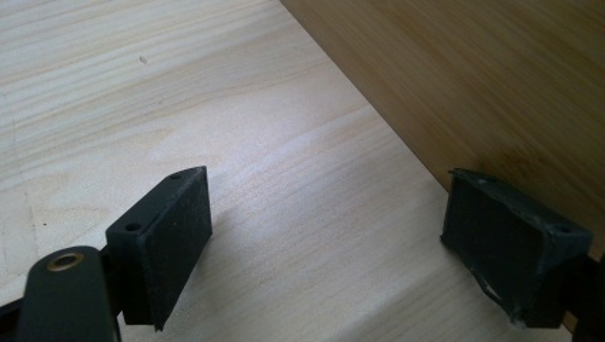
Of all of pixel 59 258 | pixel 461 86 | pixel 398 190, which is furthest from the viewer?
pixel 398 190

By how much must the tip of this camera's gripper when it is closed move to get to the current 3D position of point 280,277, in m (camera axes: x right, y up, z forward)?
(-0.019, -0.035, 0.011)

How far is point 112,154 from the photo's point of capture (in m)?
0.147

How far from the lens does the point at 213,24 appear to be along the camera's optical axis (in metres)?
0.188

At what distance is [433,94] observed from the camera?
0.405ft

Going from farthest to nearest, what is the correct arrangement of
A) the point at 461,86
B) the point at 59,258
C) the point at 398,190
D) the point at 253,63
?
the point at 253,63
the point at 398,190
the point at 461,86
the point at 59,258

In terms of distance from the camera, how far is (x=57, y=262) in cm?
6.2

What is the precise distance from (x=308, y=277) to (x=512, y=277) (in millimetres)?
72

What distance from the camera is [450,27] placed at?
0.104 m

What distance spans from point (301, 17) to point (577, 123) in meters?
0.151

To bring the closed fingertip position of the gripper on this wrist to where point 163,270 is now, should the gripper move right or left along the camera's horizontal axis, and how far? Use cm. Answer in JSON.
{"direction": "left", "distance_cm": 4.2}

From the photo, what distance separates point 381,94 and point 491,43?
6.1 centimetres

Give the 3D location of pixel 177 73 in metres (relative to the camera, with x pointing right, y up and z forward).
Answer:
(-0.069, 0.054, 0.170)

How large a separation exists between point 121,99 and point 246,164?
78mm

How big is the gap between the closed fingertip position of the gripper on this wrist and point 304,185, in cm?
3.0

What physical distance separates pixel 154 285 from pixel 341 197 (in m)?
0.089

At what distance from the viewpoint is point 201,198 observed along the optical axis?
3.73 inches

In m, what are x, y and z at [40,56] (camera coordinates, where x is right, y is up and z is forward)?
(-0.148, 0.065, 0.173)

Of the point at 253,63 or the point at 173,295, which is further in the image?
the point at 253,63

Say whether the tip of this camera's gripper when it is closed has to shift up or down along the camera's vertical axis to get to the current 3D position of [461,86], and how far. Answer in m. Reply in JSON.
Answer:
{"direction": "up", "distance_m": 0.038}

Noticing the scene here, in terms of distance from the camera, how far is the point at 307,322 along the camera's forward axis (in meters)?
0.117

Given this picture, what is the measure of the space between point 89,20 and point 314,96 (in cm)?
14.8

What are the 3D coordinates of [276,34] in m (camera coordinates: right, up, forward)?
(-0.016, 0.083, 0.187)

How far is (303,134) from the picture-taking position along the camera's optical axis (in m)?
0.154

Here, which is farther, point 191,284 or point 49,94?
point 49,94

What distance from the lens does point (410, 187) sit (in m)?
0.144
